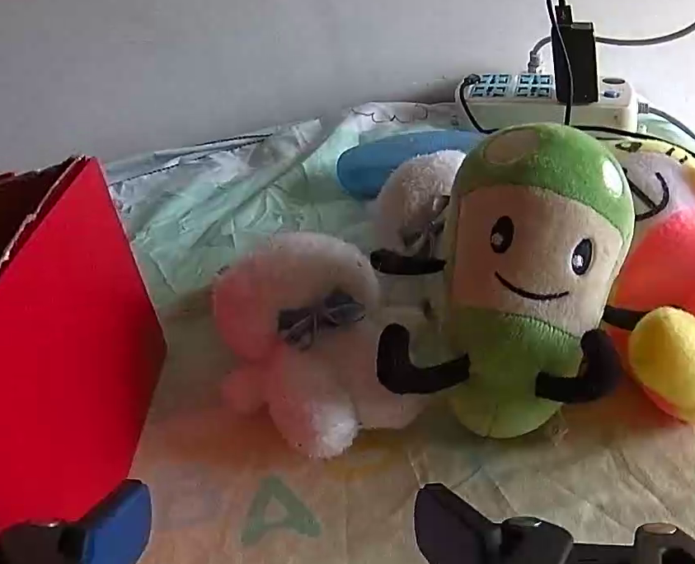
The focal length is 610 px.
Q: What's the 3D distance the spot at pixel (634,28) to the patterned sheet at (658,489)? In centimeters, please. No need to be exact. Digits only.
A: 53
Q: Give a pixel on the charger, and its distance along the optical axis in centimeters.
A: (578,62), 47 cm
